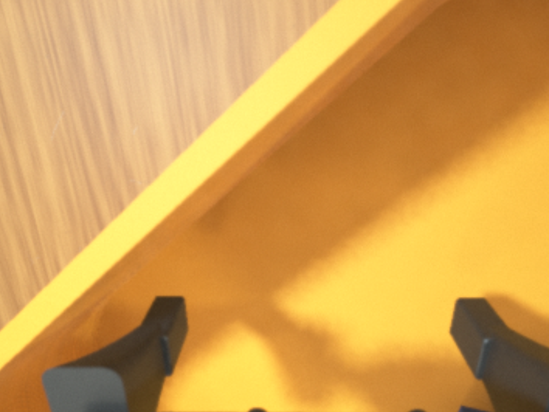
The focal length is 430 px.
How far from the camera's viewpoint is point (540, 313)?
0.160m

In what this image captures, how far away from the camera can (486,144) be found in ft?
0.499

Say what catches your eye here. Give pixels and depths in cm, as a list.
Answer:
- bin (439,186): 15.8 cm

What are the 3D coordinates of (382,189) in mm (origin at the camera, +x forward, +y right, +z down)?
(162, 40, -5)

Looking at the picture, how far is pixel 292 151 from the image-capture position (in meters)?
0.165

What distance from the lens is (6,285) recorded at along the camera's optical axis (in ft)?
0.679

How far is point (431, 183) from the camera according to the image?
158 mm

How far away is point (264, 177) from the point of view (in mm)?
169

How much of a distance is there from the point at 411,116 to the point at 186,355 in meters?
0.139

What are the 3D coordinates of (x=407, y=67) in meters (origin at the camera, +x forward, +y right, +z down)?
(0.152, 0.045, -0.046)

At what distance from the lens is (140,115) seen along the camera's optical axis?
177 millimetres

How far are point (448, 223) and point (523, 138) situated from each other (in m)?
0.037

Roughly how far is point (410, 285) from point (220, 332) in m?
0.084

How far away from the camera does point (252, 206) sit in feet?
0.566
